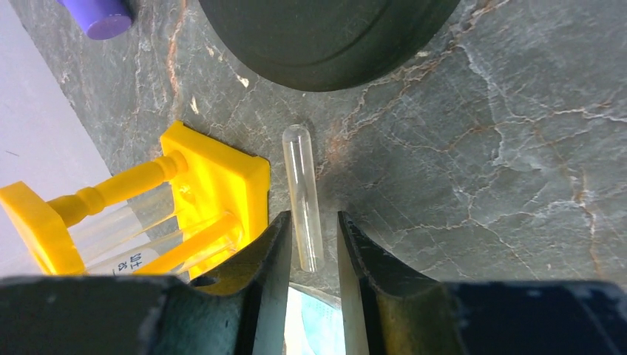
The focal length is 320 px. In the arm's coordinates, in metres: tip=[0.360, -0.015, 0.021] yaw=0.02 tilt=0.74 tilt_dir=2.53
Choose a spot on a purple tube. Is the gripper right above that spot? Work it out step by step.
Purple tube: pixel (100, 16)
Spot straight below the gripper: (321, 213)
Error right in the picture ≈ -0.126 m
Error up in the picture ≈ 0.086 m
Picture right, in the arm's axes = (cos(yaw), sin(yaw)) = (cos(0.02), sin(0.02)) = (1.000, 0.020)
Picture up, in the arm's axes = (-sin(yaw), cos(yaw)) = (-0.020, 1.000)
Move = error right × picture right + error up × picture up = -0.126 × (1.000, 0.020) + 0.086 × (-0.020, 1.000) = (-0.128, 0.083) m
Goal = tip + move = (0.360, -0.015) + (-0.128, 0.083) = (0.232, 0.068) m
Distance to move = √((-0.128)² + 0.083²) = 0.153 m
Lined up (within 0.02 m)? 0.153 ≥ 0.02, so no
